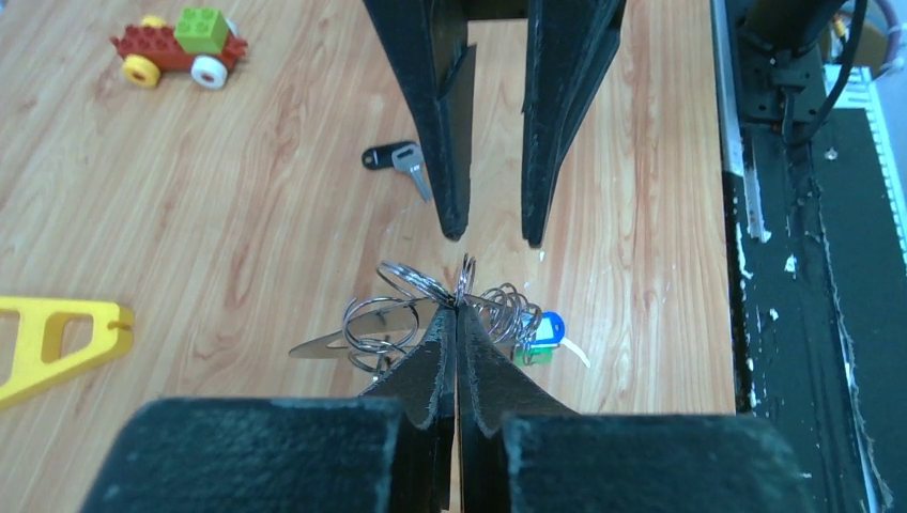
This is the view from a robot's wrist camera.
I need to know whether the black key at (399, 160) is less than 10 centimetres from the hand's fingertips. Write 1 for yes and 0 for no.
0
